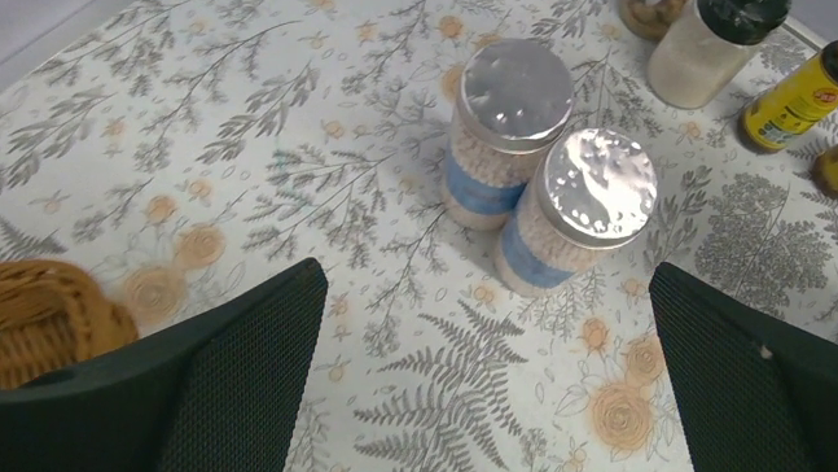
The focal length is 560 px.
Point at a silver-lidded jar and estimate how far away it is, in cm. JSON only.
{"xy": [584, 209], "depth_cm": 25.1}
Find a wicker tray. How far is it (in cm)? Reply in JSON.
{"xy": [31, 317], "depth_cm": 31.7}
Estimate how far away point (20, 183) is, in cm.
36.1
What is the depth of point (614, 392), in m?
0.37
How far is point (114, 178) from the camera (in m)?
0.37
